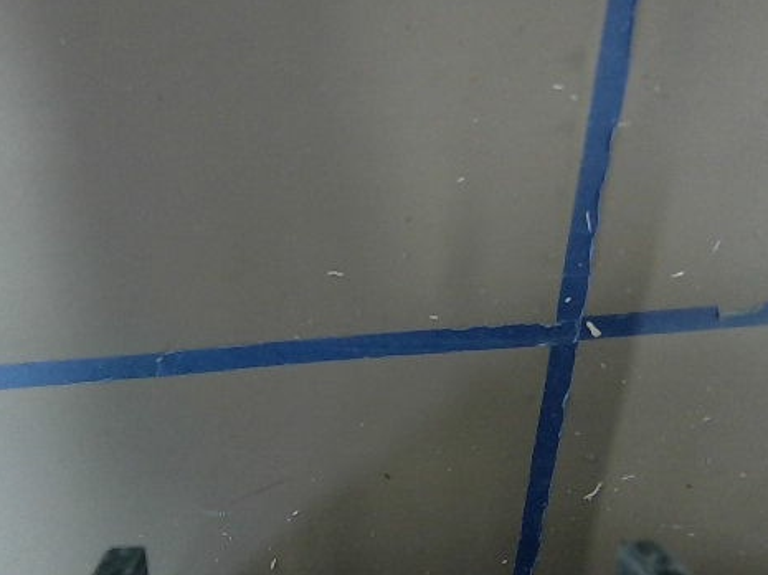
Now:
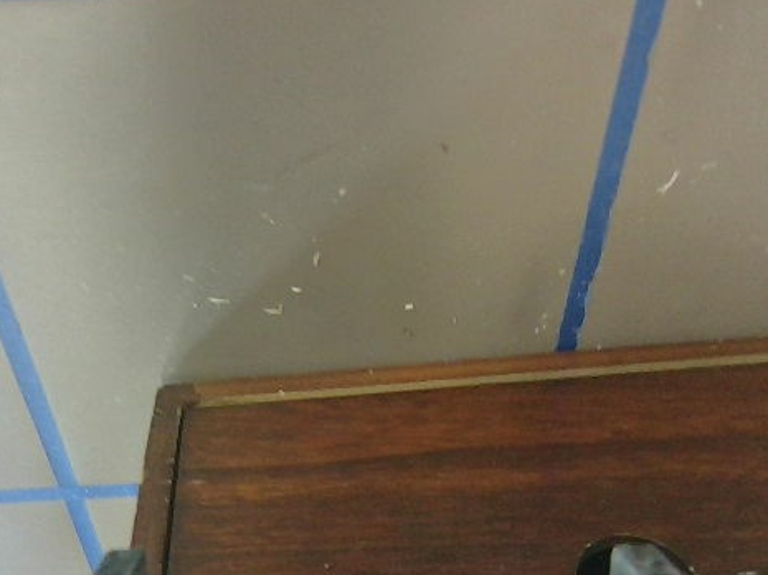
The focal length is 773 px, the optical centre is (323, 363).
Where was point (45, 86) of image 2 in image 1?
[19, 449]
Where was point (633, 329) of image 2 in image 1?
out of view
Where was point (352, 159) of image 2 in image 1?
[304, 489]
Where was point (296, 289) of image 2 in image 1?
out of view
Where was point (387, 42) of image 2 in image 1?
[331, 404]
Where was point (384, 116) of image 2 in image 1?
[331, 457]
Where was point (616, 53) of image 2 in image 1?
[536, 403]
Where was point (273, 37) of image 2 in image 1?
[228, 405]
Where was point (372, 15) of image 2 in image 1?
[316, 387]
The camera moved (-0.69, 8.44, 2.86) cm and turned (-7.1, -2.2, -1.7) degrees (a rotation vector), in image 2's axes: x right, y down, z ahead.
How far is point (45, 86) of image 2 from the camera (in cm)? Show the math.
Same point in image 1: (19, 449)
Lens distortion: small
Corrected for the turn = (19, 449) rotated by (7.1, 2.2, 1.7) degrees = (53, 344)
Shift in y = 344 − 86 = 258 px
Pixels from centre = 344 − 363 = -19 px
Depth = (focal length × move down − pixels from centre × move ahead) ÷ shift = (773 × 8.44 − (-19) × 2.86) ÷ 258 = (6524.12 − (-54.34)) ÷ 258 = 6578.46 ÷ 258 = 25.5 cm
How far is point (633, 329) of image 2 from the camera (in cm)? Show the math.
Same point in image 1: out of view, so can't triangulate
Estimated depth ≈ 33.8 cm
